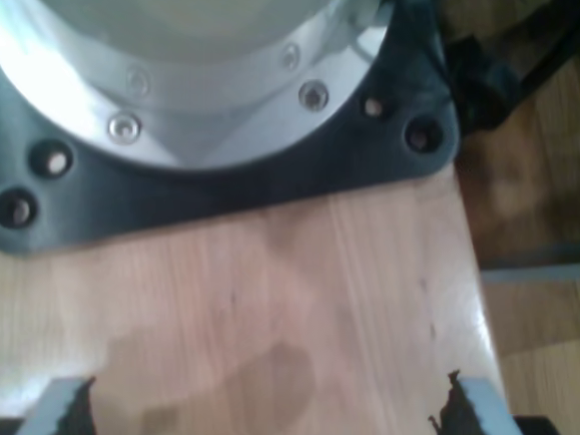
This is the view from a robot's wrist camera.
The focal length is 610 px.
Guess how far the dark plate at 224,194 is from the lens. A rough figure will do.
168 mm
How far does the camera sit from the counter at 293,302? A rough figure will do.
188 mm
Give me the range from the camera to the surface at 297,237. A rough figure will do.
190 mm
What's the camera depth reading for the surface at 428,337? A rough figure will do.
192 mm
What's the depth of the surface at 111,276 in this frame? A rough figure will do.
181 mm
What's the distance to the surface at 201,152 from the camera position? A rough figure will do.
164 mm
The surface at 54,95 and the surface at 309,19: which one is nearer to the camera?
The surface at 309,19
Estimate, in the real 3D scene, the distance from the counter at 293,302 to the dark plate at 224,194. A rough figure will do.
43 mm
